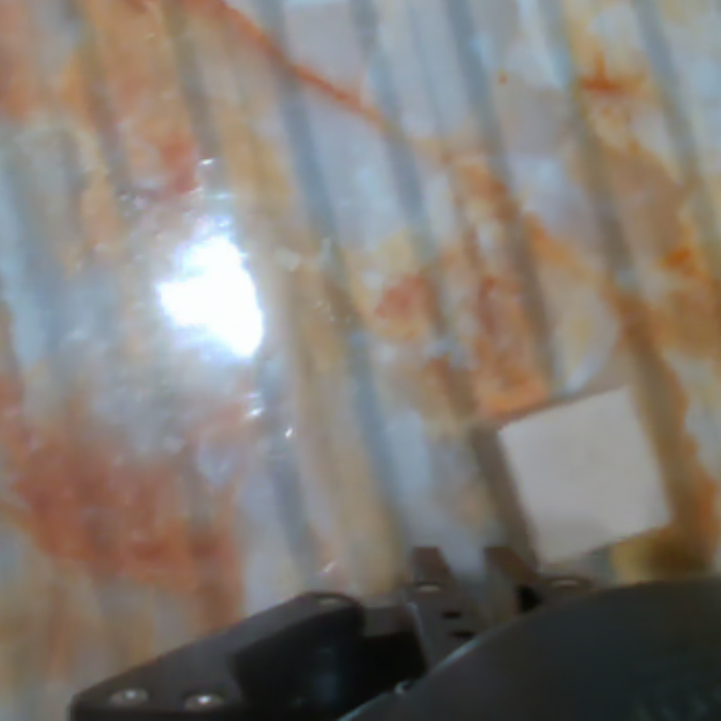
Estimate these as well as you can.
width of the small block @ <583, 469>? roughly 2.3 in
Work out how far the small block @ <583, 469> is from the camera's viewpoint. 15.1 in, roughly.
